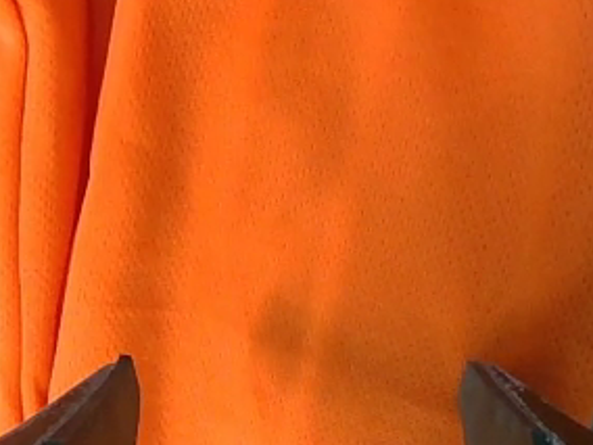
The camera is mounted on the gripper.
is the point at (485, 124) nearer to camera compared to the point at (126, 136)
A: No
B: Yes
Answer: B: Yes
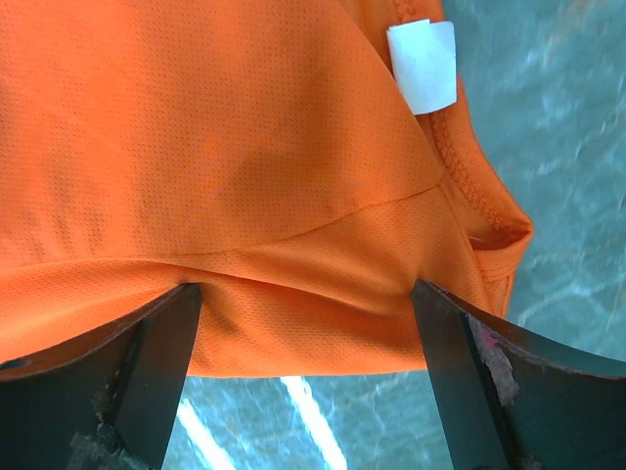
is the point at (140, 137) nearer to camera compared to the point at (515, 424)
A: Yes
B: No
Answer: B: No
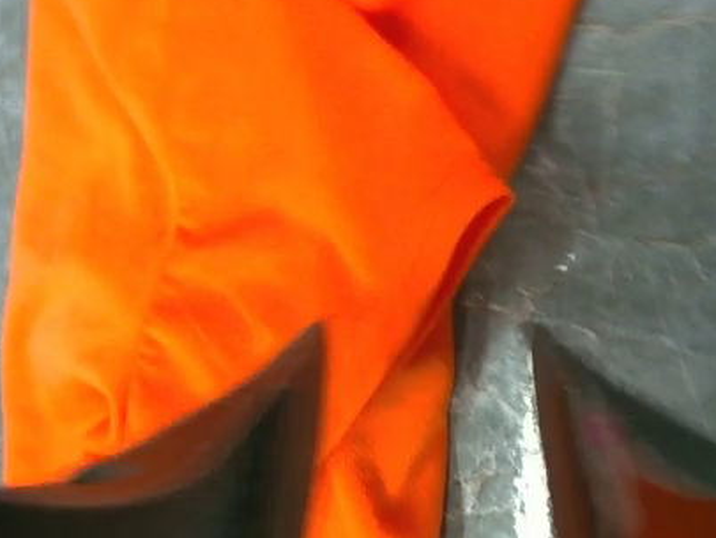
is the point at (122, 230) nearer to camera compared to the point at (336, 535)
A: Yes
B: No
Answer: B: No
